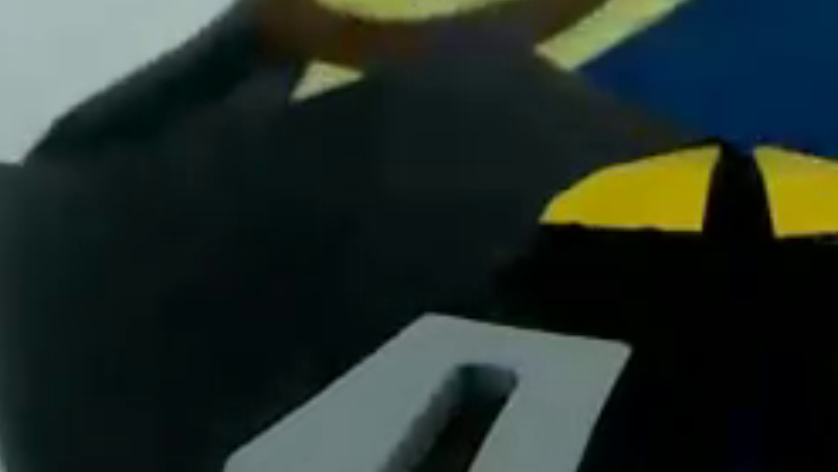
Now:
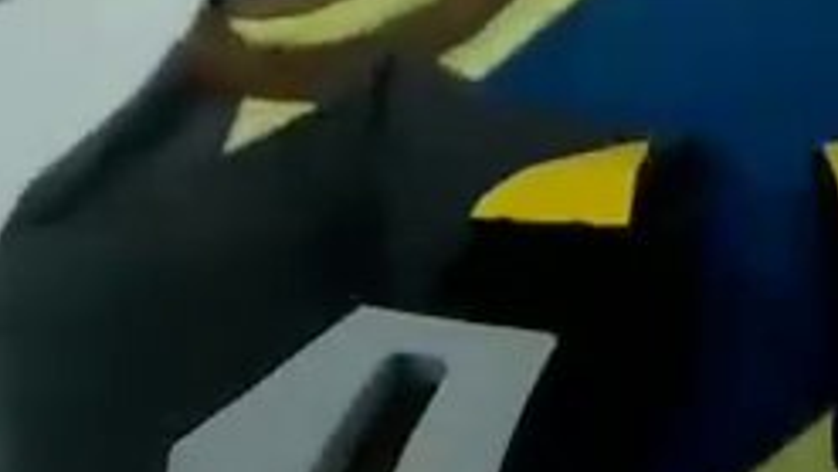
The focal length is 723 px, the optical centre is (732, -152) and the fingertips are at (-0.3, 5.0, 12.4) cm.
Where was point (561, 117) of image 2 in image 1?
[637, 132]
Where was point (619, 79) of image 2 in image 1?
[694, 96]
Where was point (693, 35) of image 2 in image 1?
[773, 70]
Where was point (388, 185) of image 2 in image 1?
[455, 173]
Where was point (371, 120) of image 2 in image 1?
[438, 99]
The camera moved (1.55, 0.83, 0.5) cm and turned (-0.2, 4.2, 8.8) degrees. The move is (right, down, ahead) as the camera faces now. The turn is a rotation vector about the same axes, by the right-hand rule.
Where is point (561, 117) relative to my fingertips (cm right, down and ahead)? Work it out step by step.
In image 1: (637, 132)
Lens distortion: too large to triangulate
Estimated depth ~ 15.5 cm
Right of the camera ~ -3.9 cm
Down from the camera ~ 6.2 cm
Offset = (right, down, depth) - fingertips = (-3.9, 6.2, 15.5) - (-0.3, 5.0, 12.4) = (-3.6, 1.2, 3.1) cm
Between the fingers? no
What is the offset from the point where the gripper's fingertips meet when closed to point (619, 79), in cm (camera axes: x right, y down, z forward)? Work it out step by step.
In image 1: (694, 96)
Lens distortion: too large to triangulate
Estimated depth ~ 16.7 cm
Right of the camera ~ -2.7 cm
Down from the camera ~ 5.6 cm
Offset = (right, down, depth) - fingertips = (-2.7, 5.6, 16.7) - (-0.3, 5.0, 12.4) = (-2.4, 0.6, 4.3) cm
Between the fingers? no
